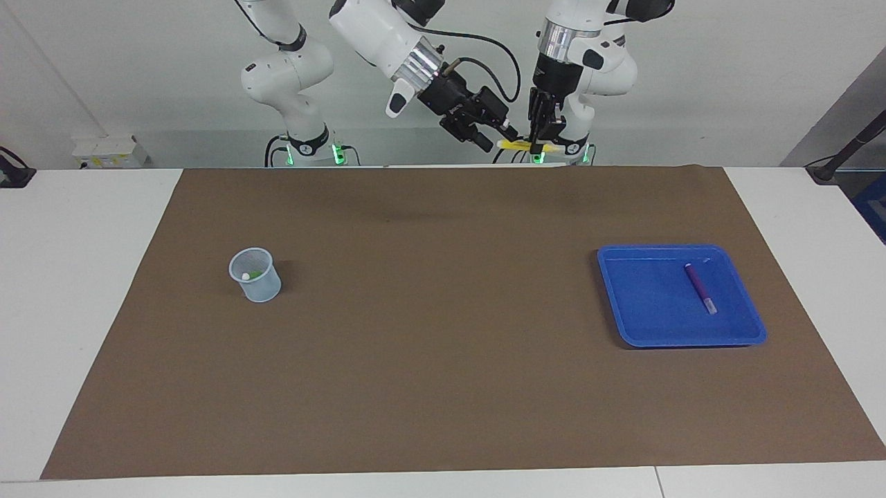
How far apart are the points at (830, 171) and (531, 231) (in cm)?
92.4
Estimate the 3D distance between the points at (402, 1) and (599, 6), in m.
0.301
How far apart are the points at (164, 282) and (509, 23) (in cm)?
137.8
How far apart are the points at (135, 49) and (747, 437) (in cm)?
216.6
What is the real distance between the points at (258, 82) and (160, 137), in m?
1.123
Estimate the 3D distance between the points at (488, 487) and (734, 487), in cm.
45.1
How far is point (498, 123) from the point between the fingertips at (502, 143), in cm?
6.7
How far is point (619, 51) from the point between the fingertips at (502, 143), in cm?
23.1
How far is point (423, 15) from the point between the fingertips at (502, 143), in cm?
24.9
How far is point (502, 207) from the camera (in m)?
1.164
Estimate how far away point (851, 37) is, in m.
1.630
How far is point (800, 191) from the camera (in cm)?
122.7
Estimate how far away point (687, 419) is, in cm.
84.4
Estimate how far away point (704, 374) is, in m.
0.899
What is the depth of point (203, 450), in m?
0.801
